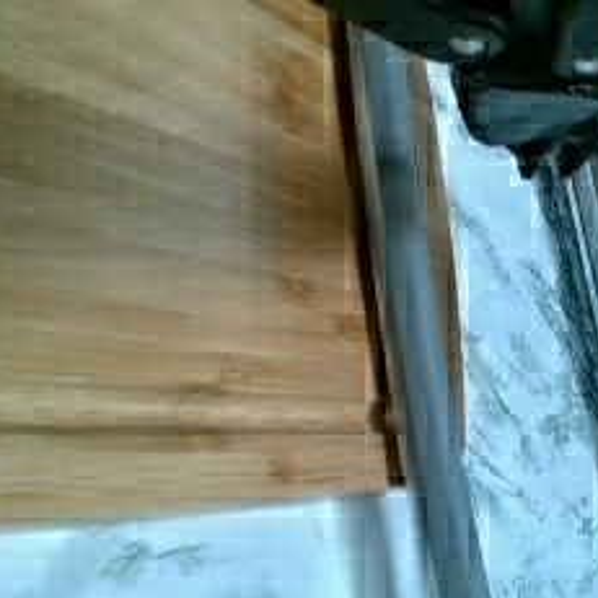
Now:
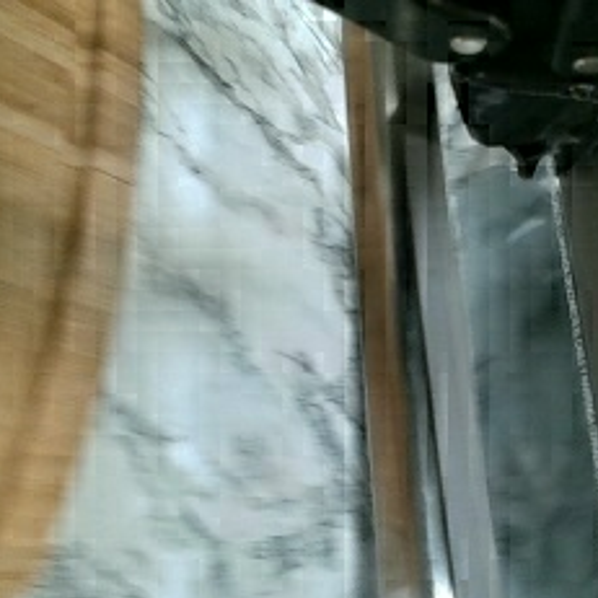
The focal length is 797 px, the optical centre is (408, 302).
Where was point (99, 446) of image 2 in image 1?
hidden
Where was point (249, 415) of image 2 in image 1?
[513, 317]
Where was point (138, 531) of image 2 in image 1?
[473, 414]
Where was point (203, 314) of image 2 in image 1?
[470, 233]
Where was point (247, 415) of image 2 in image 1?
[512, 317]
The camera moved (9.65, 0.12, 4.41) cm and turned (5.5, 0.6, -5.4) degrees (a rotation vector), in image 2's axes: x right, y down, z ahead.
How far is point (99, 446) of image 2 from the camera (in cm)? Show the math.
Same point in image 1: hidden, so can't triangulate
Depth ≈ 23.7 cm
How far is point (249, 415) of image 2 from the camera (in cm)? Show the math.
Same point in image 1: (513, 317)
Lens distortion: small
Corrected for the turn = (513, 317) rotated by (-5.5, -0.6, 5.4) degrees = (500, 403)
Disparity in x = 500 − 249 = 251 px
Pixels from centre = 500 − 408 = 92 px
Depth = (focal length × move right − pixels from centre × move ahead) / disparity = (797 × 9.65 − 92 × 4.41) / 251 = (7691.05 − 405.72) / 251 = 7285.33 / 251 = 29.0 cm
